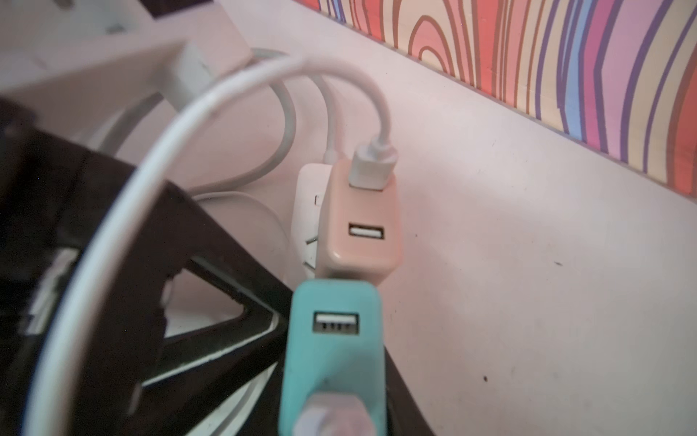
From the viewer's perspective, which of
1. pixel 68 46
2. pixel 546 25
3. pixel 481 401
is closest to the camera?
pixel 68 46

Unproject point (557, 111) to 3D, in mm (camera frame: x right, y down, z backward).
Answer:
(223, -100, -246)

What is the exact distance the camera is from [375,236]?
92mm

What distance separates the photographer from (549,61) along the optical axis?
0.227 meters

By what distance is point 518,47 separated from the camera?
0.232 meters

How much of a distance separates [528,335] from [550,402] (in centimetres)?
2.9

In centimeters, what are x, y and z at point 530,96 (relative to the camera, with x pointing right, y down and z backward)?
(20.0, -11.6, -25.0)

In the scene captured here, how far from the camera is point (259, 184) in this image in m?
0.169

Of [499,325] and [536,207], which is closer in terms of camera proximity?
[499,325]

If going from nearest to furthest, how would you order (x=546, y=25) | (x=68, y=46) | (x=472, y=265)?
(x=68, y=46), (x=472, y=265), (x=546, y=25)

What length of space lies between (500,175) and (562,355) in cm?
11.7

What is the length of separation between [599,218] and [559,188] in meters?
0.031

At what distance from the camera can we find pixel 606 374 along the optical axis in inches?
5.16

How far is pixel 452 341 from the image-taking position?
13.3 centimetres

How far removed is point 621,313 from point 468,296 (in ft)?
0.310

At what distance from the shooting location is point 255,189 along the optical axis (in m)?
0.167

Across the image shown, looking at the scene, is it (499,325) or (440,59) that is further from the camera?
(440,59)

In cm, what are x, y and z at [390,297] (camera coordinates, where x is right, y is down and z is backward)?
(3.1, 4.3, -14.2)

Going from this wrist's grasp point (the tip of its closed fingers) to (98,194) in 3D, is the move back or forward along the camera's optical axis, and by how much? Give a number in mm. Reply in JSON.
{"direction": "back", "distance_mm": 45}

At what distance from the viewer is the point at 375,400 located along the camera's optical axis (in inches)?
2.56

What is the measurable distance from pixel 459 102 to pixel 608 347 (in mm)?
198

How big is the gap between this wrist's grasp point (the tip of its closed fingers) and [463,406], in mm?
76

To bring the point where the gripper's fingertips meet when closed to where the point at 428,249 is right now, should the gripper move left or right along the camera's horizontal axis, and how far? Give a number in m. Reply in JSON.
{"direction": "right", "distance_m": 0.059}

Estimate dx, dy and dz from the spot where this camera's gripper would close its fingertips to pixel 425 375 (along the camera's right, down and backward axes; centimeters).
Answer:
(4.5, 2.5, -3.0)

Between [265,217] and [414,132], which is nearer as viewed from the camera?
[265,217]

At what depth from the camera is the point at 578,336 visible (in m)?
0.139

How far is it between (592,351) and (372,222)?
0.153 m
